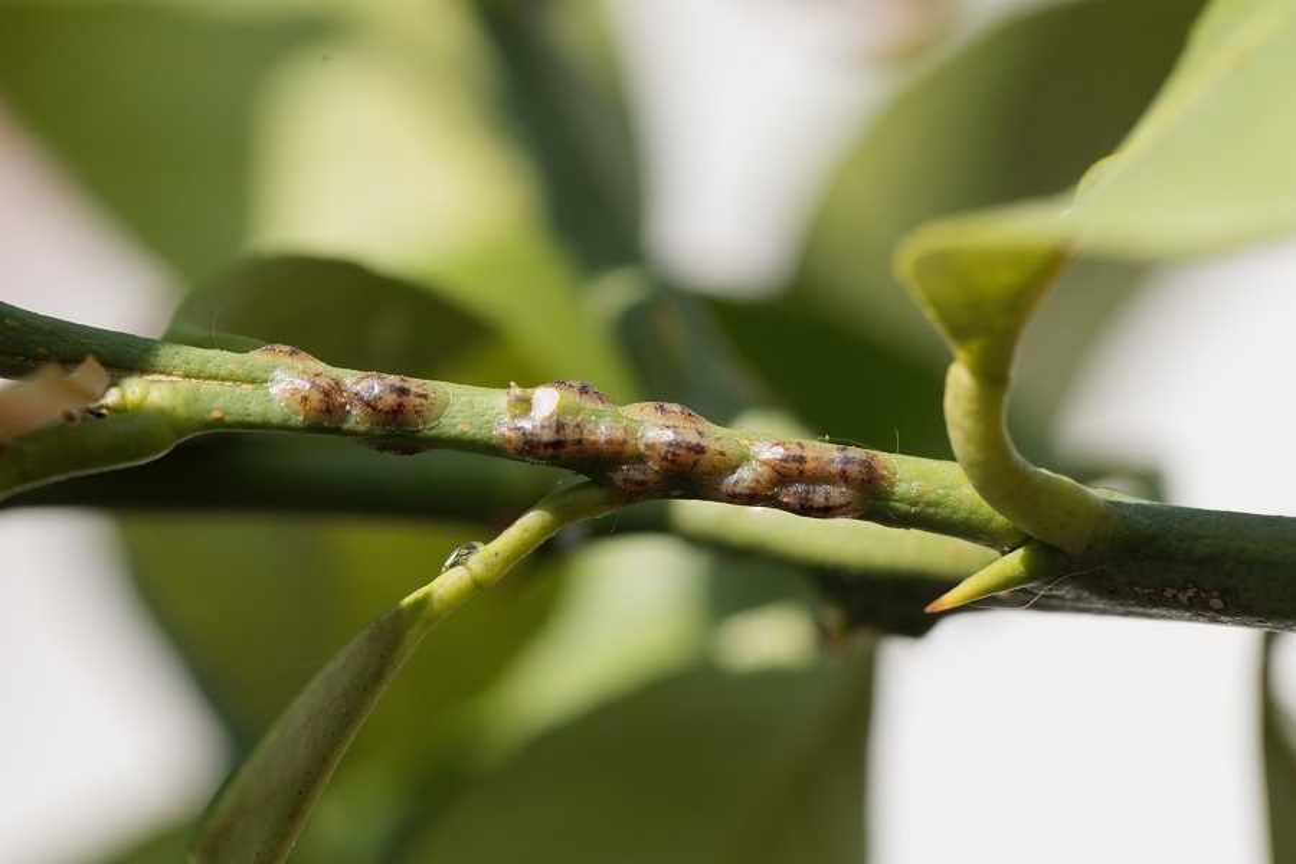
Looking at this photo, what's the depth of the spot at (x=196, y=488)?
A) 0.8 inches
B) 1.4 inches
C) 2.4 inches
C)
How far is the green stem at (x=1013, y=473) to the cluster of scale insects at (x=604, y=441) in inches?
0.4 inches
Estimate the camera's range to the thorn at (x=995, y=578).
A) 2.1 inches
B) 17.2 inches
C) 8.5 inches
D) 4.2 inches
A)
